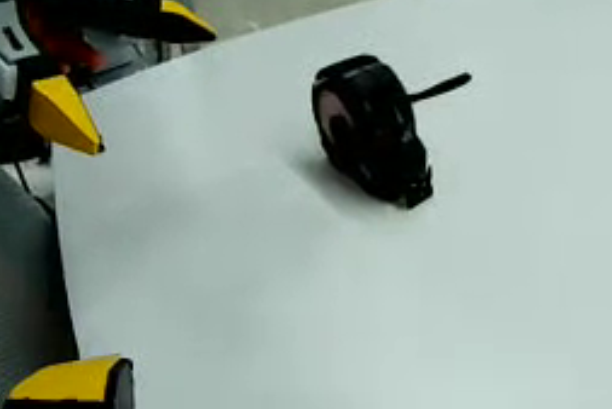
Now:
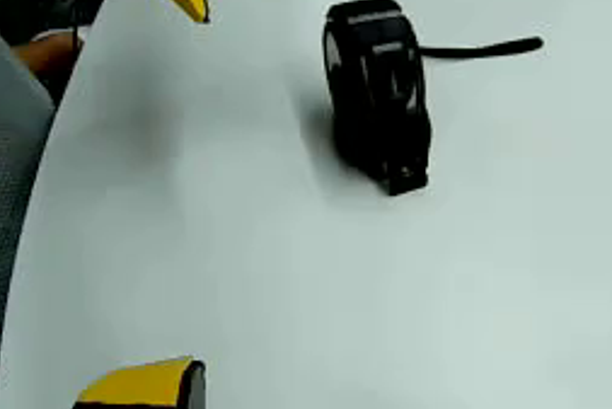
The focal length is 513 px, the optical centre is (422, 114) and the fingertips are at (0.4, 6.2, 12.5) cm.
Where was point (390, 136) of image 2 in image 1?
[396, 162]
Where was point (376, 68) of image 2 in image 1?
[378, 107]
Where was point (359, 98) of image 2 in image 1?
[365, 135]
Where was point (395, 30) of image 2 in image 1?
[385, 74]
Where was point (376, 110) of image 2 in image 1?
[382, 140]
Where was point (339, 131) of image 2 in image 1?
[349, 168]
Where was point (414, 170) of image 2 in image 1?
[420, 184]
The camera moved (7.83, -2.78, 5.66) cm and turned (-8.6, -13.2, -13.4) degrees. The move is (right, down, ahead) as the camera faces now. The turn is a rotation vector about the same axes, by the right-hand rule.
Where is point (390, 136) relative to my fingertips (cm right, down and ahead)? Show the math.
In image 1: (396, 162)
Lens distortion: small
With the camera's turn undone = (396, 162) rotated by (8.6, 13.2, 13.4) degrees = (513, 92)
Disparity in x = 513 − 390 = 123 px
Pixels from centre = 513 − 422 = 91 px
Depth = (focal length × move right − pixels from centre × move ahead) ÷ disparity = (513 × 7.83 − 91 × 5.66) ÷ 123 = (4016.79 − 515.06) ÷ 123 = 3501.73 ÷ 123 = 28.5 cm
Right of the camera = (x − centre x) × depth ÷ focal length = (390 − 422) × 28.5 ÷ 513 = -1.8 cm
Down from the camera = (y − centre y) × depth ÷ focal length = (136 − 114) × 28.5 ÷ 513 = 1.2 cm
From the fingertips = (right, down, depth) − fingertips = (-1.8, 1.2, 28.5) − (0.4, 6.2, 12.5) = (-2.2, -5.0, 16.0) cm
Between the fingers? no
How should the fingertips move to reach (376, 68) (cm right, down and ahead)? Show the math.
In image 1: (378, 107)
Lens distortion: small
With the camera's turn undone = (378, 107) rotated by (8.6, 13.2, 13.4) degrees = (508, 33)
Disparity in x = 508 − 376 = 132 px
Pixels from centre = 508 − 422 = 86 px
Depth = (focal length × move right − pixels from centre × move ahead) ÷ disparity = (513 × 7.83 − 86 × 5.66) ÷ 132 = (4016.79 − 486.76) ÷ 132 = 3530.03 ÷ 132 = 26.7 cm
Right of the camera = (x − centre x) × depth ÷ focal length = (376 − 422) × 26.7 ÷ 513 = -2.4 cm
Down from the camera = (y − centre y) × depth ÷ focal length = (68 − 114) × 26.7 ÷ 513 = -2.4 cm
From the fingertips = (right, down, depth) − fingertips = (-2.4, -2.4, 26.7) − (0.4, 6.2, 12.5) = (-2.8, -8.6, 14.2) cm
Between the fingers? no
